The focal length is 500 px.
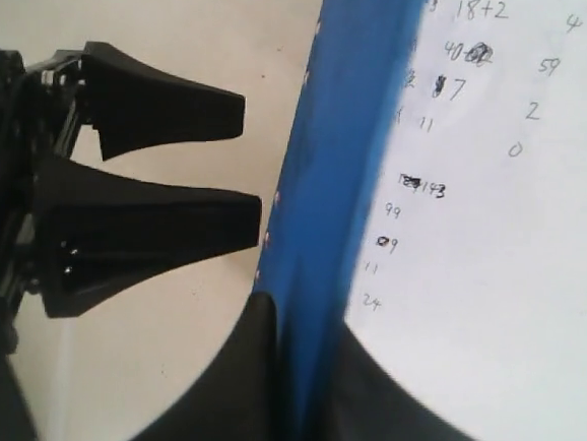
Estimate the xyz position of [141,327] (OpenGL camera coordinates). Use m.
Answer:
(-0.096, -0.068, -0.321)

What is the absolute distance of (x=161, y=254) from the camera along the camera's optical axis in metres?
0.158

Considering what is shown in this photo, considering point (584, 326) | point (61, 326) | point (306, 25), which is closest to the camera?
point (584, 326)

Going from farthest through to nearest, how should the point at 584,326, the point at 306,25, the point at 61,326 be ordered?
the point at 61,326
the point at 306,25
the point at 584,326

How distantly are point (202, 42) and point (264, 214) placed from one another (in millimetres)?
132

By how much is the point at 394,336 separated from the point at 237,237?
97mm

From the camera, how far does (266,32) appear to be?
29.2 centimetres

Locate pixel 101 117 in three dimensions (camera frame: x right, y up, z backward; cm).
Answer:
(-8.1, 4.3, -20.8)

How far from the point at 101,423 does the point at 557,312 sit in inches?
11.00

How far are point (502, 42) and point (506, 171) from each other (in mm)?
56

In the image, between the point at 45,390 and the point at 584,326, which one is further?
the point at 45,390

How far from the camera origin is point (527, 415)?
0.636 feet

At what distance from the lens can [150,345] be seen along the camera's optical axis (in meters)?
0.314

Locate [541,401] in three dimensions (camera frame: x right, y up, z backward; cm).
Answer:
(9.2, -6.7, -19.2)

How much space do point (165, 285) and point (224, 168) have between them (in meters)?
0.083

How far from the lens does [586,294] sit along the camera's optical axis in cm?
18.8

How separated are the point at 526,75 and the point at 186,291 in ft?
0.699

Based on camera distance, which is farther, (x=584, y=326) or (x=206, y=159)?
(x=206, y=159)

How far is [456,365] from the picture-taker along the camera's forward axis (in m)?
0.209

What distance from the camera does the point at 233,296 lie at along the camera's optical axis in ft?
0.924

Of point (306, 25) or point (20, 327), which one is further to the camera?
point (20, 327)

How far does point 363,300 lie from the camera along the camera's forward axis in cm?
23.3

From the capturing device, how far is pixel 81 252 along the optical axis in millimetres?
151
